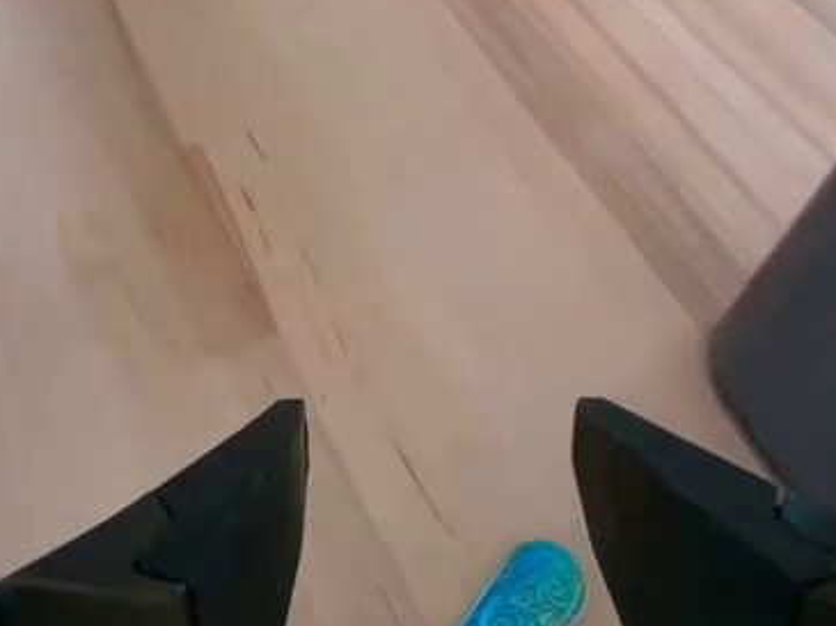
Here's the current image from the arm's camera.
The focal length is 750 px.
In gripper terms, how much left/right and up/down until the tool tip points at the teal handle? Reply in plain English.
Answer: About 23 mm to the right and 74 mm down.
Tool tip moves 20 mm along its heading. Still short of the teal handle afterwards? Write 1 for yes and 0 for no.
Answer: 1
